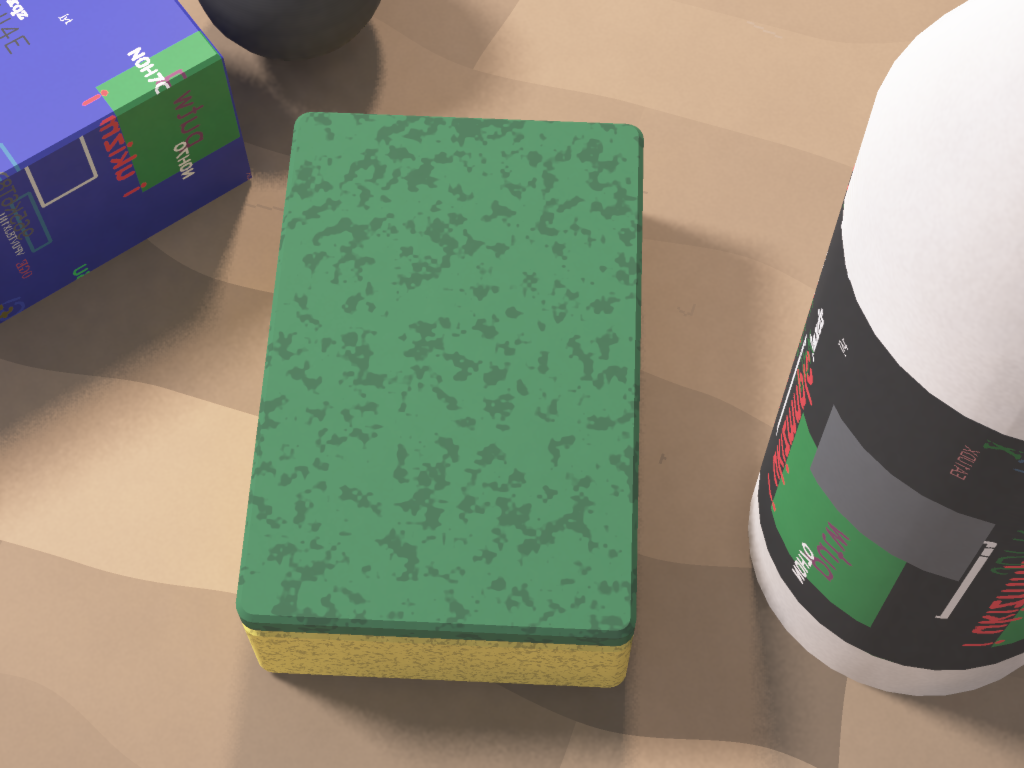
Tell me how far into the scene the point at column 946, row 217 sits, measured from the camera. approximately 20.1cm
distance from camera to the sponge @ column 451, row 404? approximately 29.9cm
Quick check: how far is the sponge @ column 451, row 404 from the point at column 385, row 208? approximately 4.1cm
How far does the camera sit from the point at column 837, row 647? approximately 30.0cm
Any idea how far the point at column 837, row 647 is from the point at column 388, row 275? approximately 10.1cm
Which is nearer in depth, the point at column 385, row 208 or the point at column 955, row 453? the point at column 955, row 453
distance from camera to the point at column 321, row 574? approximately 28.5cm
